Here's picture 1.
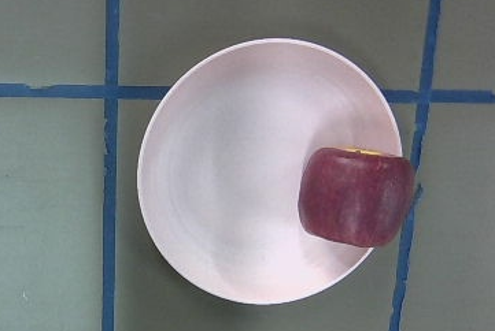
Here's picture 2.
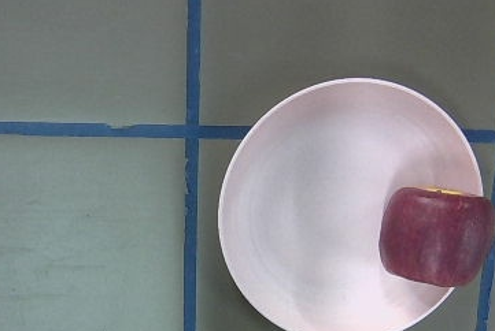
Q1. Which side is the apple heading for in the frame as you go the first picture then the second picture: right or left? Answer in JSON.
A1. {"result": "right"}

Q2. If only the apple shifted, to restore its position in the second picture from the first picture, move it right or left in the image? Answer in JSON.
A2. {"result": "right"}

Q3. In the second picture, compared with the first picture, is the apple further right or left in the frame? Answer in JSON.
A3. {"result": "right"}

